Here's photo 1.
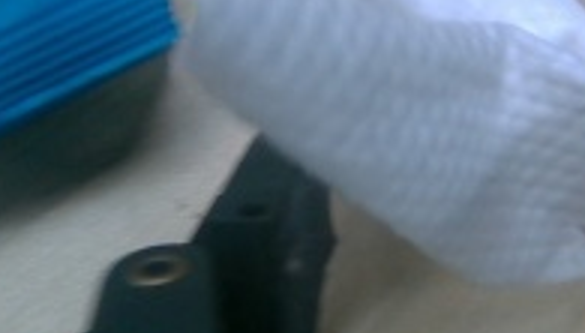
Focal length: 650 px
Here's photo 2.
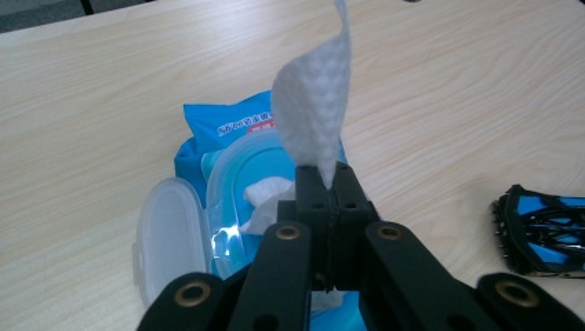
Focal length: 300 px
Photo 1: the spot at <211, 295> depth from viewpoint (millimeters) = 67
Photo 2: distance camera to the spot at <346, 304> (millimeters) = 175
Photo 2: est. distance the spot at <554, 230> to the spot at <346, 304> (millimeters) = 178
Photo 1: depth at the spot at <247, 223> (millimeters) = 74
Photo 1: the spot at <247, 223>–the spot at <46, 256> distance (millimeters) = 65
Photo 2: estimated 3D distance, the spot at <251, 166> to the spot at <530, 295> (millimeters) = 142
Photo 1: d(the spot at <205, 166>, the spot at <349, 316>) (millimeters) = 40
